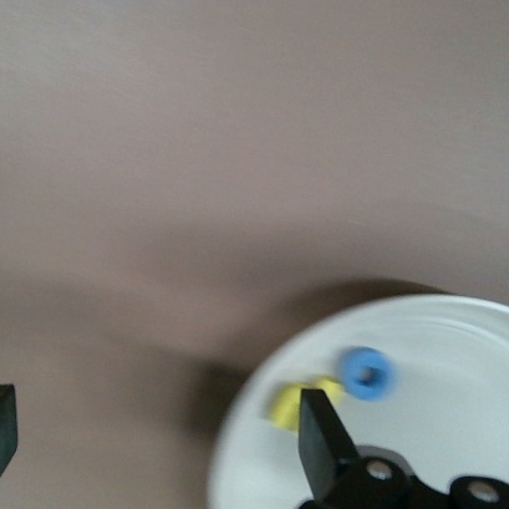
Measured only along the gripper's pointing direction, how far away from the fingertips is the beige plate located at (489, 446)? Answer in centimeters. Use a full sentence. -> The fingertips would come level with the beige plate located at (489, 446) after a forward move of 7.0 centimeters.
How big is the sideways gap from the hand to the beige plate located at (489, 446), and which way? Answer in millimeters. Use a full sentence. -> The left-right offset of the beige plate located at (489, 446) with respect to the end effector is 162 millimeters to the right.
